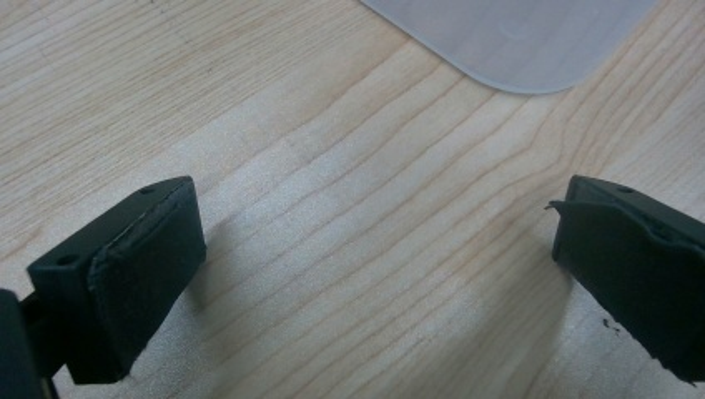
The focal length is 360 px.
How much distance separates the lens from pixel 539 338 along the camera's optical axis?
0.295 ft

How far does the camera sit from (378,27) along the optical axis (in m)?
0.13

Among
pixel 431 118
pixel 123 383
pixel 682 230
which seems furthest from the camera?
pixel 431 118

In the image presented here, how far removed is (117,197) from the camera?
0.10 metres

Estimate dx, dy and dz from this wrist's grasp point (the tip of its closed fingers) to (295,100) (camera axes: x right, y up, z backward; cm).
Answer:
(-2.8, 3.4, -0.4)

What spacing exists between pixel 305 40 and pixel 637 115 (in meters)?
0.11

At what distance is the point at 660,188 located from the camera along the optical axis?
0.10 m

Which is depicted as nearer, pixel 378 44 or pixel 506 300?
pixel 506 300

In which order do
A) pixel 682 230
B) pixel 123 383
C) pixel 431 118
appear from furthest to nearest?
pixel 431 118 → pixel 123 383 → pixel 682 230

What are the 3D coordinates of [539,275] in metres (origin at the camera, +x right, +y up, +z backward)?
(0.050, -0.020, -0.096)

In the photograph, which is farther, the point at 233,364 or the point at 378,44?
the point at 378,44

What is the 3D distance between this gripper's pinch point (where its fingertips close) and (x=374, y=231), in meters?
0.01

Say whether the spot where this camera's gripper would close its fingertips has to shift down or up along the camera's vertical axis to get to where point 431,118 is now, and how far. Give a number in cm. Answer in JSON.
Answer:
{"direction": "up", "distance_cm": 2.7}

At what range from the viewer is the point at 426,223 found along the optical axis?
101 millimetres

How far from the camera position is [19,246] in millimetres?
99

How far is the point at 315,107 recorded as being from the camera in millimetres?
115

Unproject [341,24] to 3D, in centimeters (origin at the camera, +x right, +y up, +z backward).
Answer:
(-0.4, 6.2, -12.7)

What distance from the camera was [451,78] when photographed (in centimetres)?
11.8

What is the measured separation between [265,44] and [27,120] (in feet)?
0.26

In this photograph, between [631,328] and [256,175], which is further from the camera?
[256,175]

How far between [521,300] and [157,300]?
8.5 centimetres

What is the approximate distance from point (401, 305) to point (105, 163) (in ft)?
0.32

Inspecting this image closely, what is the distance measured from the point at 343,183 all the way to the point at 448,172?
3.1cm

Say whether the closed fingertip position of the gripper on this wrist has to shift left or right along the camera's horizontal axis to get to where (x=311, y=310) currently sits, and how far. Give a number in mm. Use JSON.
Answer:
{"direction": "left", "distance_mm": 20}

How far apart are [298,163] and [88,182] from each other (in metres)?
0.06

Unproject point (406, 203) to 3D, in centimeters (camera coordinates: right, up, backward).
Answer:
(1.5, -0.1, -10.3)

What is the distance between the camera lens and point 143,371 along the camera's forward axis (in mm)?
88
